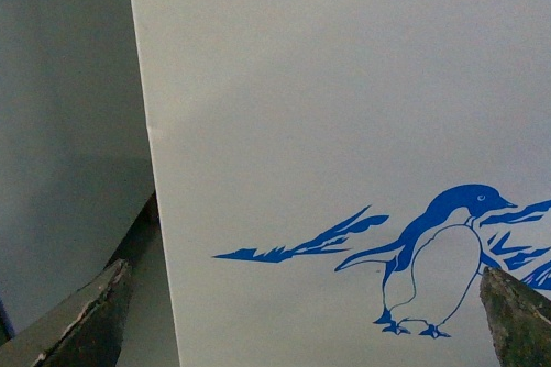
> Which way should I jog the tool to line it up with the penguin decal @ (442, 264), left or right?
right
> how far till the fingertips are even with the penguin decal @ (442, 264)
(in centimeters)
13.7
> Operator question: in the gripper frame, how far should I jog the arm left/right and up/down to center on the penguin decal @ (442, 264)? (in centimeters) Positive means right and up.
(10.2, -11.1)
